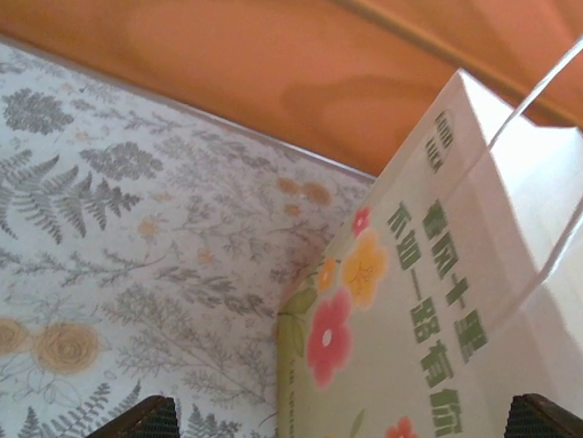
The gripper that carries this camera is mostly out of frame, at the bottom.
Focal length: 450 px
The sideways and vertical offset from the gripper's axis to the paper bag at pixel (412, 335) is 0.04m right and 0.06m down.
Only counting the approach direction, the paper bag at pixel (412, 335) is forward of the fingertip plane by 0.12m.
